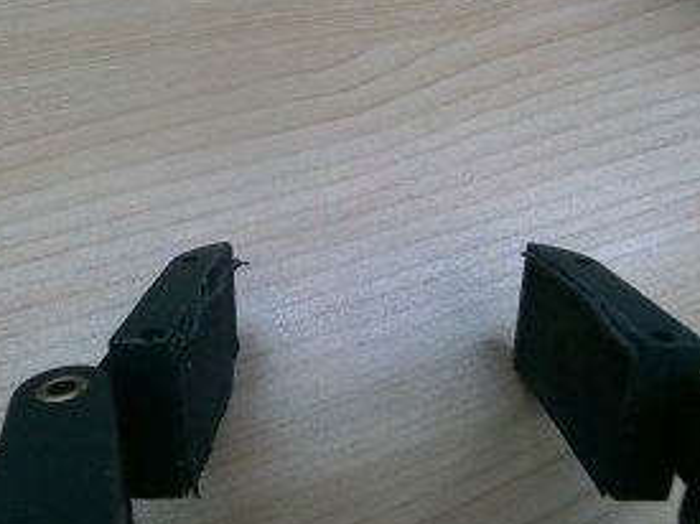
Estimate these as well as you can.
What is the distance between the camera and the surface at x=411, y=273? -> 11.9 centimeters.
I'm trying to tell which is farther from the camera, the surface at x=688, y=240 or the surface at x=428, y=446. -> The surface at x=688, y=240.
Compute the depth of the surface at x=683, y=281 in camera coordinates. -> 12.1 centimeters.
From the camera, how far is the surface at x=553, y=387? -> 8.3 centimeters.
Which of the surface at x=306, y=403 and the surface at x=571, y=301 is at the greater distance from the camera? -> The surface at x=306, y=403.
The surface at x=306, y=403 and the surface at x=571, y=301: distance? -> 5.2 centimeters.
